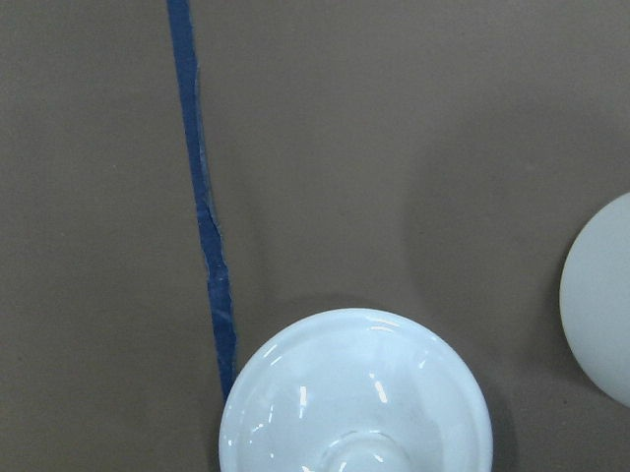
Pixel x=58, y=349 from pixel x=615, y=201, distance in centimetres? Round it. Leave out the unit. Answer: 24
distance pixel x=310, y=136 and pixel x=97, y=37
I need it in centimetres. Round it. Leave out the unit. Answer: 10
What's the distance to pixel x=462, y=356 from the camera position in centimetres? Round it. Leave out the unit. Answer: 20
How far does the camera sit from pixel x=615, y=201 in centimetres? Round it. Leave out the unit. Answer: 19
How far off is pixel x=350, y=179 from pixel x=31, y=379 in centimetres? Round it. Leave out the unit. Answer: 16
